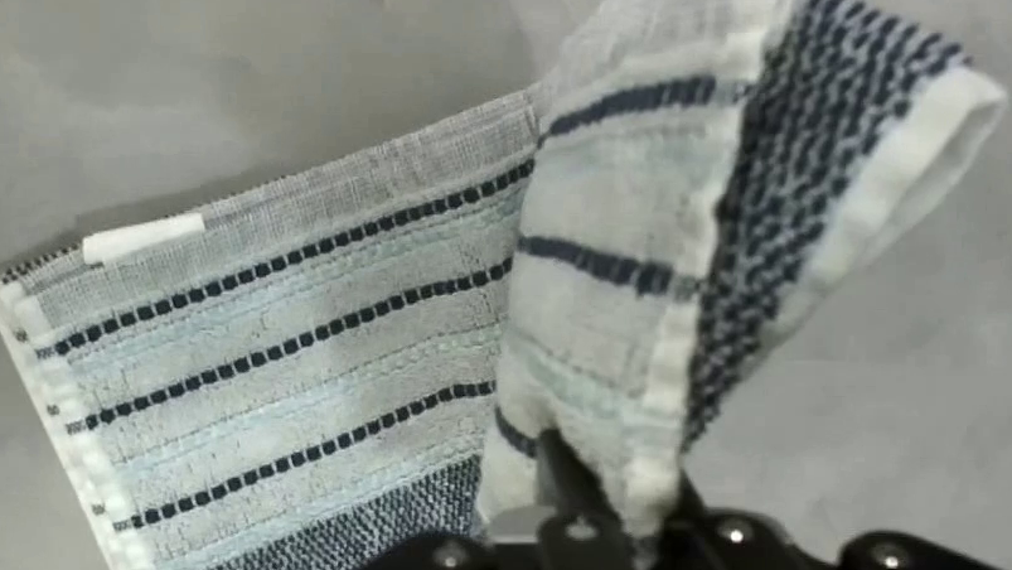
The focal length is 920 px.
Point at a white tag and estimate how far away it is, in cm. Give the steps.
Position in the image: (144, 237)
Opposite edges: (83, 254), (202, 214)
Span in the image = sqrt((202 - 83)**2 + (254 - 214)**2) = 126 px
Real span ~ 4.1 cm
Depth = focal length * real span / span in the image = 920 * 4.1 / 126 = 29.9 cm
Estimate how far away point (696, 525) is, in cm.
13.4
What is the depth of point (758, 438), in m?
0.401
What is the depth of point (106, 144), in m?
0.311
